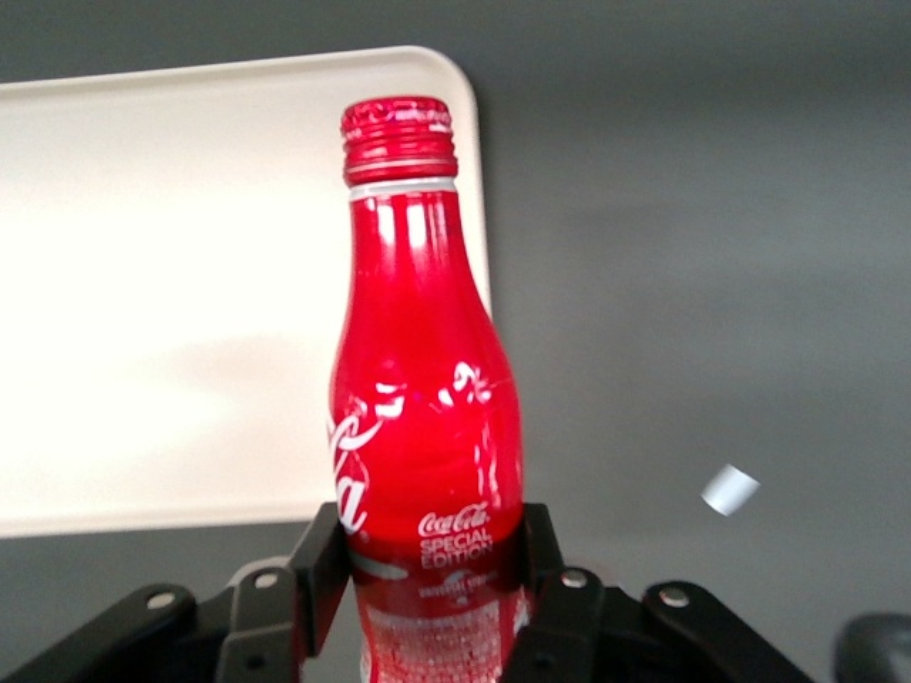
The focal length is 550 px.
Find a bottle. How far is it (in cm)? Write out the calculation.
Pixel: (424, 386)
Opposite edges: (331, 395), (514, 386)
Size in the image = √((514 − 331)² + (395 − 386)²) = 183 px
Physical size ≈ 4.5 cm
Depth = focal length × physical size ÷ size in the image = 550 × 4.5 ÷ 183 = 13.5 cm
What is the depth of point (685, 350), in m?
0.329
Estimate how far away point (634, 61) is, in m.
0.299
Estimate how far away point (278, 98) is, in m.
0.305
